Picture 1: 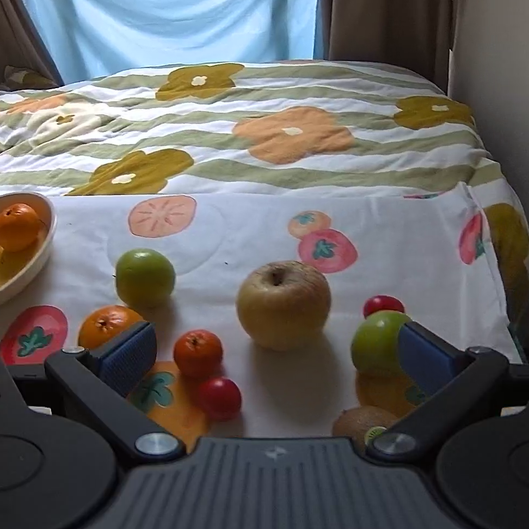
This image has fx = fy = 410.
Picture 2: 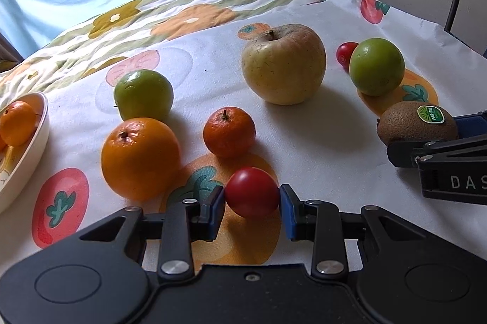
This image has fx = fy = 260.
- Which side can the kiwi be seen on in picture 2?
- right
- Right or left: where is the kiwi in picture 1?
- right
